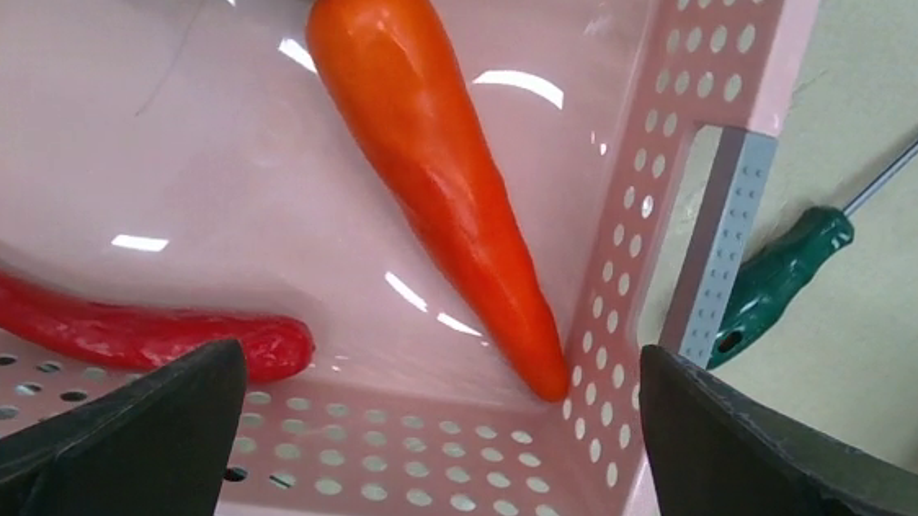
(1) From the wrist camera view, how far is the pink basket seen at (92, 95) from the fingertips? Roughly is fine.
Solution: 18 centimetres
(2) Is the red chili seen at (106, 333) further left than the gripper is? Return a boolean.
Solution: true
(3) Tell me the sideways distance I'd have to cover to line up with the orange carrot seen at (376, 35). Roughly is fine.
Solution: 2 centimetres to the left
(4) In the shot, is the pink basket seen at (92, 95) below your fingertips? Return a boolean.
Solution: false
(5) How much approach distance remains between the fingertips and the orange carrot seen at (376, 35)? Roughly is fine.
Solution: 11 centimetres
